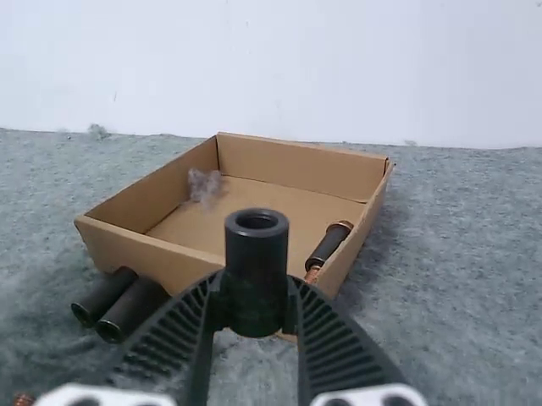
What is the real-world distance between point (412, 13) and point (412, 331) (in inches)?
11.13

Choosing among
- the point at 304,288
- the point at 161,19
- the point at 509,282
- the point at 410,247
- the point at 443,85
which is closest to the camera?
the point at 304,288

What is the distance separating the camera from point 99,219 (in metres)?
0.25

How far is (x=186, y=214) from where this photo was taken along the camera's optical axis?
303 mm

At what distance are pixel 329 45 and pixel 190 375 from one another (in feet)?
1.18

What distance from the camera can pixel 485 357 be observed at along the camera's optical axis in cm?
17.7

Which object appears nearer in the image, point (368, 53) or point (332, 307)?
point (332, 307)

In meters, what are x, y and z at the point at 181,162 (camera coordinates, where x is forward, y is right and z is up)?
(0.305, -0.078, 0.033)

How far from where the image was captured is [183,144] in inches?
18.27

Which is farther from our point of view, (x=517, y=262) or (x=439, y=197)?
(x=439, y=197)

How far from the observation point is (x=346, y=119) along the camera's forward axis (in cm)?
41.1

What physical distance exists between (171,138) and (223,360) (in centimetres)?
35.3

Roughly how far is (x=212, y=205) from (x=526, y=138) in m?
0.30

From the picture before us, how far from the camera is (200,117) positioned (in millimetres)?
470

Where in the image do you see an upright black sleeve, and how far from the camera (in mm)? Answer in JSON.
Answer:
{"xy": [257, 254], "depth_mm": 105}

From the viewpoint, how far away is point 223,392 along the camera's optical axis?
0.17m

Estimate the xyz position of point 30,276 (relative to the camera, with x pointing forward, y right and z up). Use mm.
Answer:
(255, -165, -48)

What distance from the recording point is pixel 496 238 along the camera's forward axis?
10.04 inches
